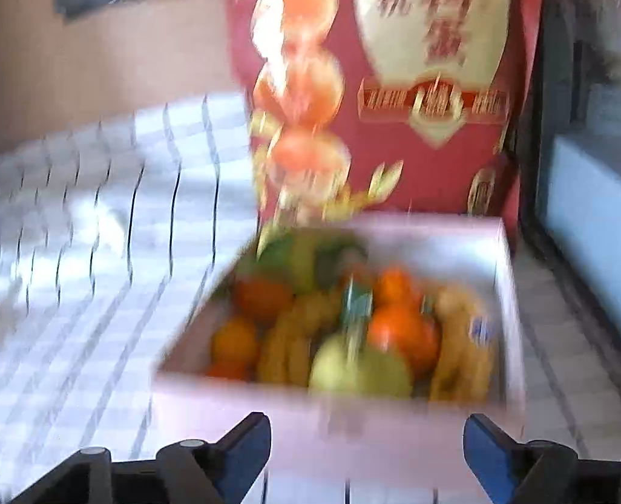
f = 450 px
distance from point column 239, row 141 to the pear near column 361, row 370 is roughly 13 inches
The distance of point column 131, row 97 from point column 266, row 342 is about 14 inches.
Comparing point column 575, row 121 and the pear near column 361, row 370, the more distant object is point column 575, row 121.
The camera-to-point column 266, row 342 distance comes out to 11 inches.
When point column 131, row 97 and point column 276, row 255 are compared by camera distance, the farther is point column 131, row 97.
